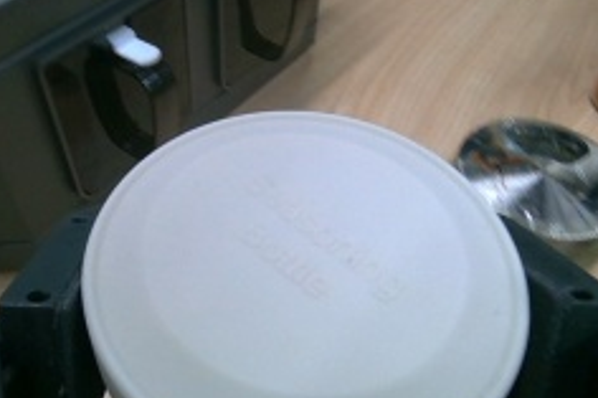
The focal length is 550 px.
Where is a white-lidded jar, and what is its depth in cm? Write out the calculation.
Location: (302, 277)
Edge pixels: (87, 311), (525, 311)
Apparent size = 525 - 87 = 438 px
True size ≈ 5.9 cm
Distance = focal length · true size / apparent size = 550 · 5.9 / 438 = 7.4 cm
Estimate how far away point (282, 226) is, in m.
0.083
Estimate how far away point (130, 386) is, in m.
0.066
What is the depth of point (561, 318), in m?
0.074
